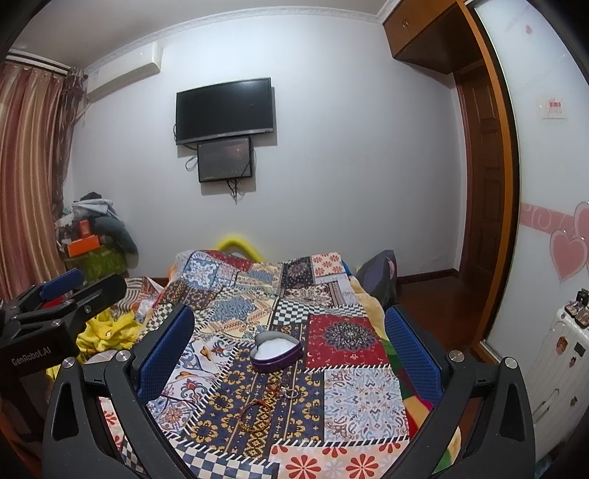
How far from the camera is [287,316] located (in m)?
0.56

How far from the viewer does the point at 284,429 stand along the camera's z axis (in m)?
0.24

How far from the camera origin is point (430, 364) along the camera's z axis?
67 mm

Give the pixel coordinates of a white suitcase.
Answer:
(560, 354)

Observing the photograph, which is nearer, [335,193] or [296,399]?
[296,399]

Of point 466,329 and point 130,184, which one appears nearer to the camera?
point 466,329

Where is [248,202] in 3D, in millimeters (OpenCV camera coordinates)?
(-287, -298, 1628)

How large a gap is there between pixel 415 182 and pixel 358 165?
0.54 meters

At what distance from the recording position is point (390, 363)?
0.35 m

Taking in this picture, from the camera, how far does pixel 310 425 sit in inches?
9.53

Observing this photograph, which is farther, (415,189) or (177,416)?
(415,189)

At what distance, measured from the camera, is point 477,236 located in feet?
4.86

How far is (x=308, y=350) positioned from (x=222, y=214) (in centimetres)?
139.6

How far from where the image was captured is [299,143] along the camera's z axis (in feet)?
5.00

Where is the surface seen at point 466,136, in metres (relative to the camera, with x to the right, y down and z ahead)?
(1.604, -0.959, 1.400)

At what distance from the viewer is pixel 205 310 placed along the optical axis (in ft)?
2.02

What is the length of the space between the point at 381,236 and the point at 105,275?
223.4cm

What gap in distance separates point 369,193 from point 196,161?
52.28 inches
